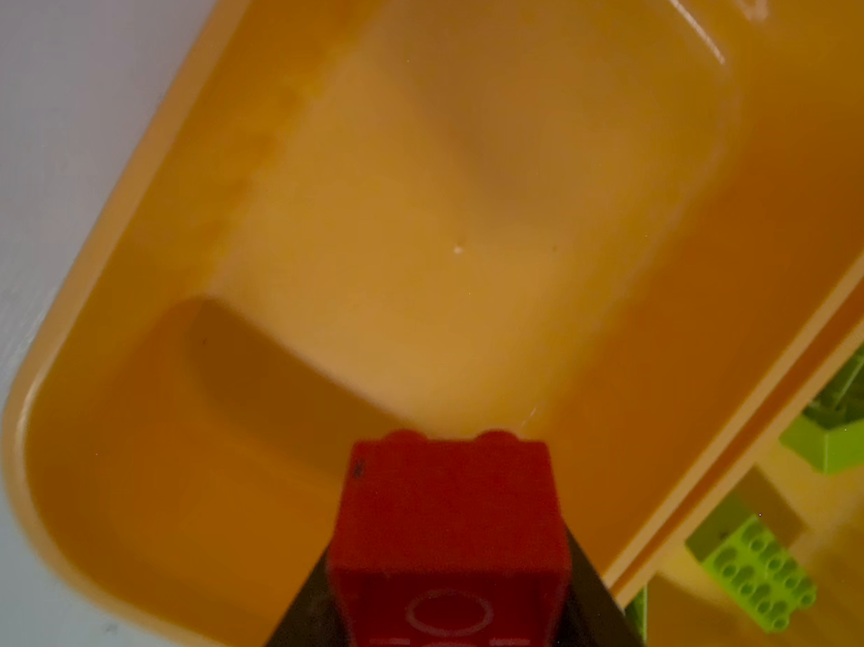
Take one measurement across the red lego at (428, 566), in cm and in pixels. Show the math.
Real span ≈ 3.2 cm
Edge pixels: (327, 566), (570, 566)
Span in pixels = 570 − 327 = 243 px
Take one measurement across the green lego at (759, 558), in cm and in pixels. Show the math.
Real span ≈ 3.0 cm
Edge pixels: (726, 590), (778, 542)
Span in pixels = √((778 − 726)² + (590 − 542)²) = 71 px
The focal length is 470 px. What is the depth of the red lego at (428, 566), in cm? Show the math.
Depth = focal length × real span ÷ span in pixels = 470 × 3.2 ÷ 243 = 6.2 cm
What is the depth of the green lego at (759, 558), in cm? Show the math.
Depth = focal length × real span ÷ span in pixels = 470 × 3.0 ÷ 71 = 19.9 cm
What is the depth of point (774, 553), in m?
0.207
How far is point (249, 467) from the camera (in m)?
0.172
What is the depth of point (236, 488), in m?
0.163
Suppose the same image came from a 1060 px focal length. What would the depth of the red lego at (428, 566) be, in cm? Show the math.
Depth = focal length × real span ÷ span in pixels = 1060 × 3.2 ÷ 243 = 14.0 cm
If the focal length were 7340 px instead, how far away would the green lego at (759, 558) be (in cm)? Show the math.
Depth = focal length × real span ÷ span in pixels = 7340 × 3.0 ÷ 71 = 310.1 cm
